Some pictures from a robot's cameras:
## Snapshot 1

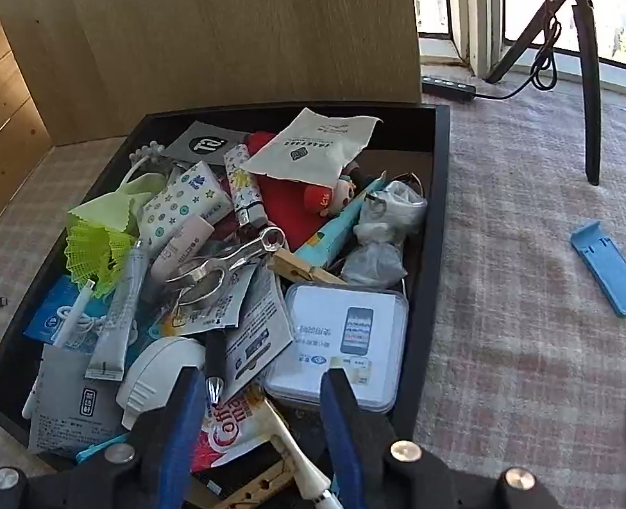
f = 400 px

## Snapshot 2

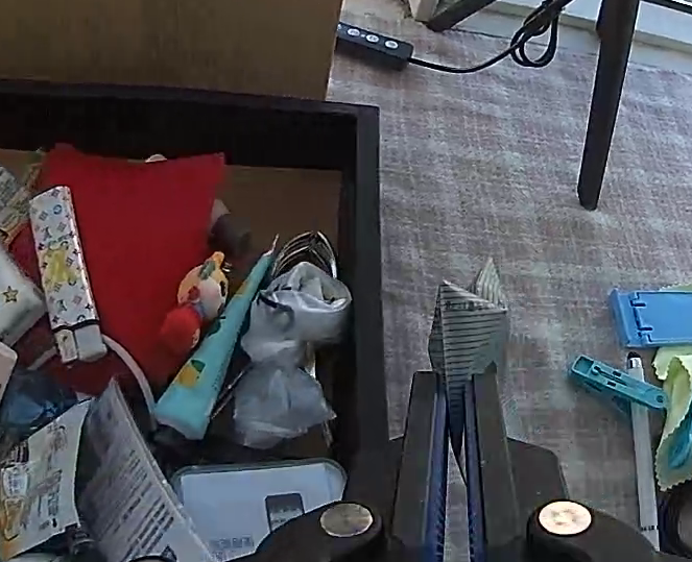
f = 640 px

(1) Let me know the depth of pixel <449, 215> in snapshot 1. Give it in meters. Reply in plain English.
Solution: The scene depth at pixel <449, 215> in snapshot 1 is 0.299 m.
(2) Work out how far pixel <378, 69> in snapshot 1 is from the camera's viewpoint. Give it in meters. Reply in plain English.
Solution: Measured from the camera, pixel <378, 69> in snapshot 1 is 0.334 m away.
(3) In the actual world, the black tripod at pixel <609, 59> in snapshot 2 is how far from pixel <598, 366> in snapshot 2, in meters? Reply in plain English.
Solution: Going straight from the black tripod at pixel <609, 59> in snapshot 2 to pixel <598, 366> in snapshot 2 covers 0.177 m.
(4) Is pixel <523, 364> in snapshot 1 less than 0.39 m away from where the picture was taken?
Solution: Yes.
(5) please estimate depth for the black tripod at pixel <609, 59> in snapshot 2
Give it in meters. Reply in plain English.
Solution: The black tripod at pixel <609, 59> in snapshot 2 has a depth from the camera of 0.332 m.
